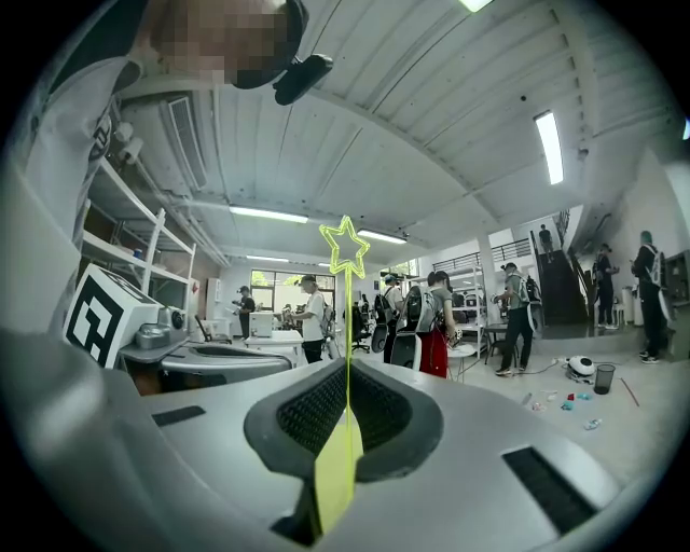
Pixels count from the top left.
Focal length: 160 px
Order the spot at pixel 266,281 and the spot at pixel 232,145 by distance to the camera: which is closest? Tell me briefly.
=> The spot at pixel 232,145 is closer to the camera.
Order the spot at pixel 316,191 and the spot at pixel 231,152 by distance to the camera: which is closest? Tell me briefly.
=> The spot at pixel 231,152 is closer to the camera.
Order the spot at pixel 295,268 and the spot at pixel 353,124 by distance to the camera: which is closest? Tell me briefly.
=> The spot at pixel 353,124 is closer to the camera.
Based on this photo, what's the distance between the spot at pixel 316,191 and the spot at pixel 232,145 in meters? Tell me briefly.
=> Looks like 1.4m.
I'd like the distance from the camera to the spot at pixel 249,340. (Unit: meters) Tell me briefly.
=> Estimated at 1.5m.
